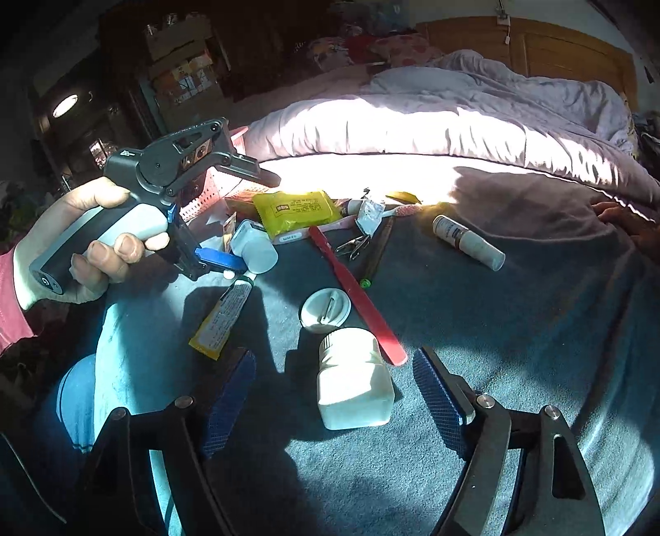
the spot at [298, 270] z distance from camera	0.268 m
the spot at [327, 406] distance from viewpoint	0.120 m
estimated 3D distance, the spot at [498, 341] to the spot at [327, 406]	0.126 m
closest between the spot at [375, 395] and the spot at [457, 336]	the spot at [375, 395]
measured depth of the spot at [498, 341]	0.149 m
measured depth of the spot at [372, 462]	0.126 m
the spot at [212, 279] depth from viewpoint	0.290 m
